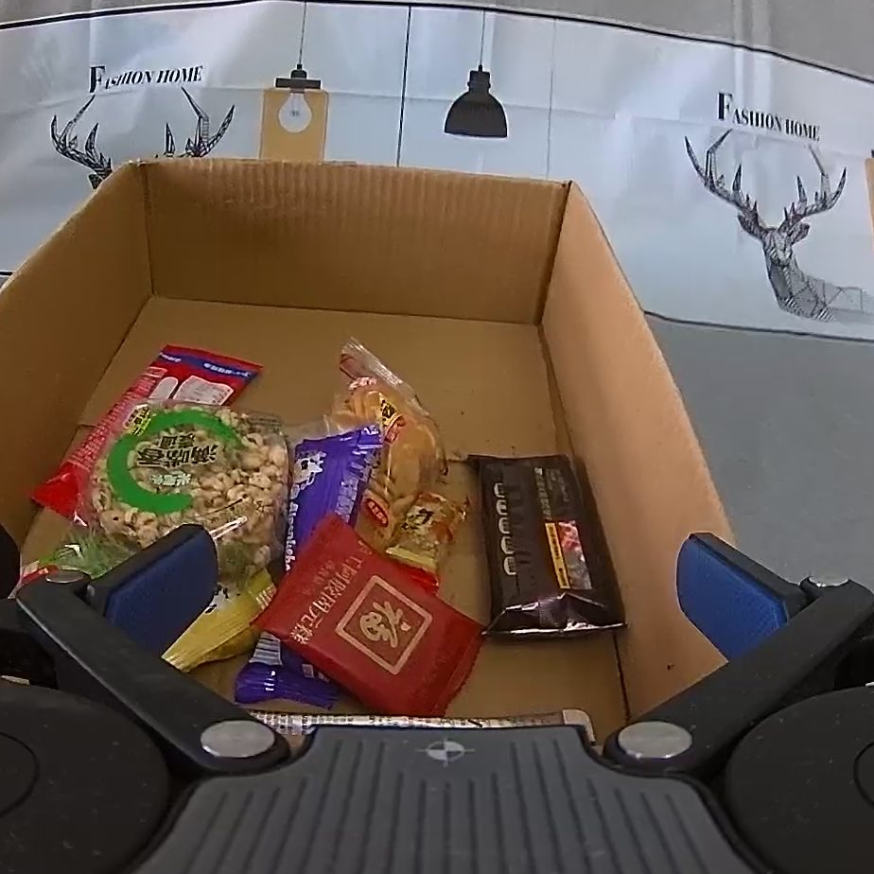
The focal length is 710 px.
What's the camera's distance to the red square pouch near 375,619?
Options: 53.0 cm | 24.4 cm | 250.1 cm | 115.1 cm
24.4 cm
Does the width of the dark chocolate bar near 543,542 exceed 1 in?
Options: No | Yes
Yes
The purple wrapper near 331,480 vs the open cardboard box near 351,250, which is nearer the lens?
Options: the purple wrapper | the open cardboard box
the purple wrapper
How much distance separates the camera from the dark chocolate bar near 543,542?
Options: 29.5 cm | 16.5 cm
29.5 cm
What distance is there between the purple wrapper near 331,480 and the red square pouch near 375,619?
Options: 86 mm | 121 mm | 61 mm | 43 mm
61 mm
